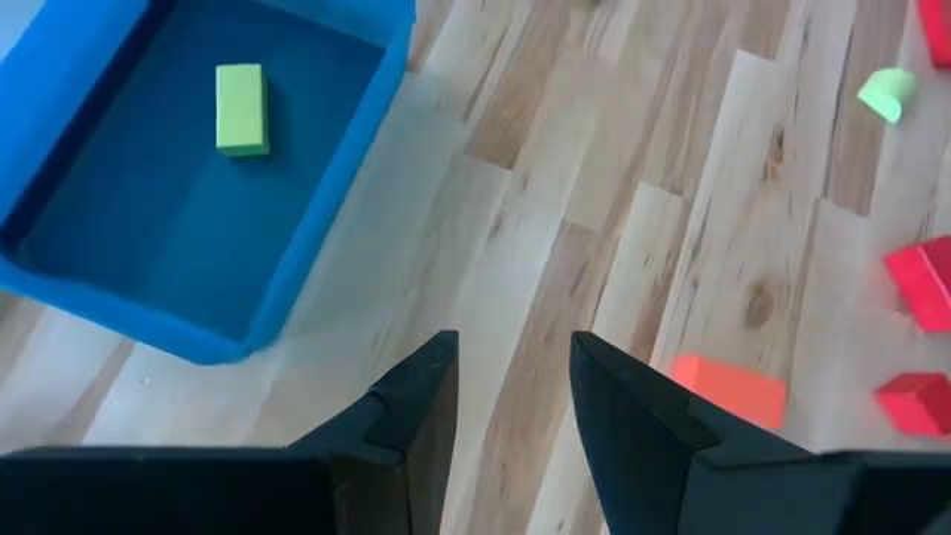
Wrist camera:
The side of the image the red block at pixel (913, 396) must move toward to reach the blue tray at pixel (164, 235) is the left.
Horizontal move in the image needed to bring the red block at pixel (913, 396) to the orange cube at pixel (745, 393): left.
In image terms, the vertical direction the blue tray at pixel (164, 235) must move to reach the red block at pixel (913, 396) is down.
